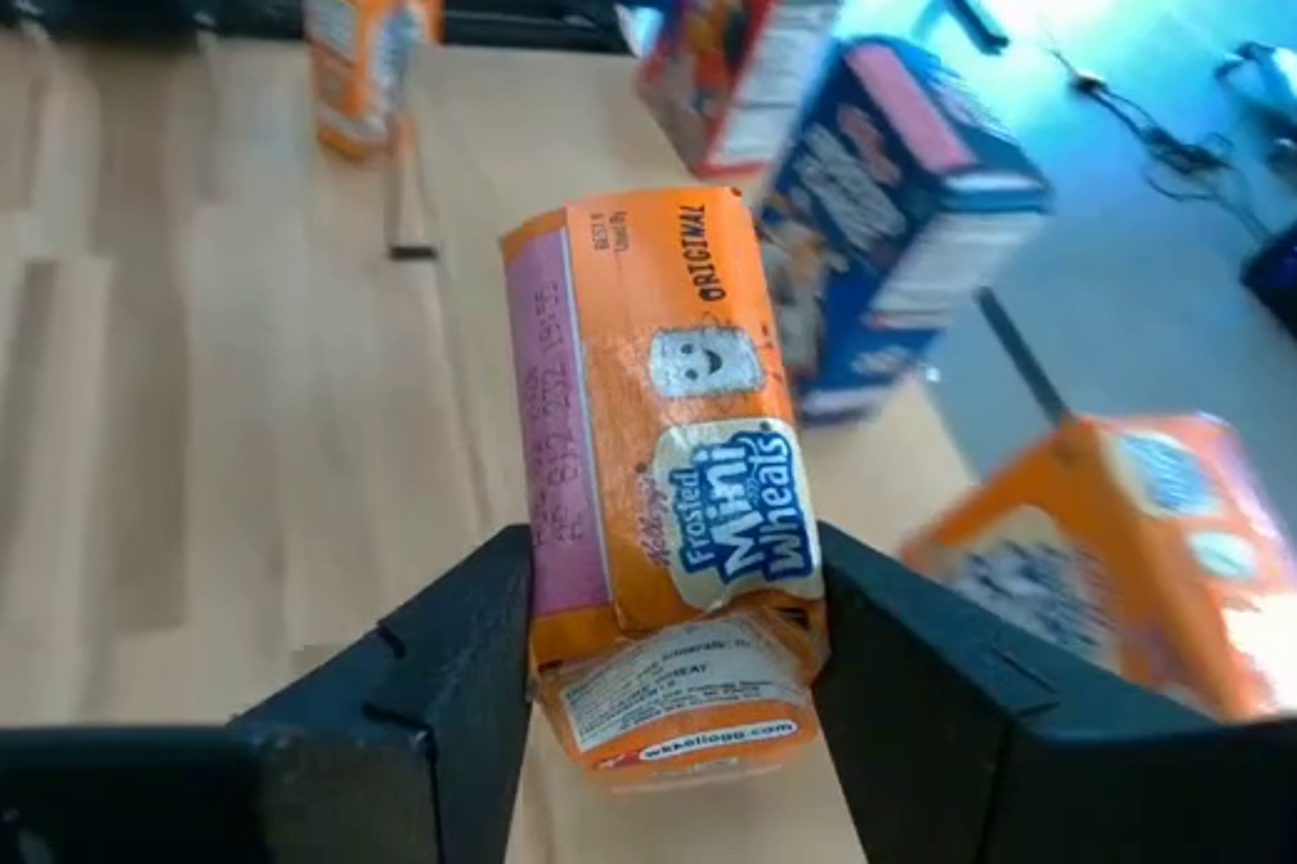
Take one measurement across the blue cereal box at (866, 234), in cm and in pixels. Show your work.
Actual size: about 7.9 cm
Opposite edges: (782, 159), (955, 313)
Apparent size = sqrt((955 - 782)^2 + (313 - 159)^2) = 232 px
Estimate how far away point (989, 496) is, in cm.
21.1
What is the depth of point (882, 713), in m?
0.08
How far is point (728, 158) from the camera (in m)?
0.38
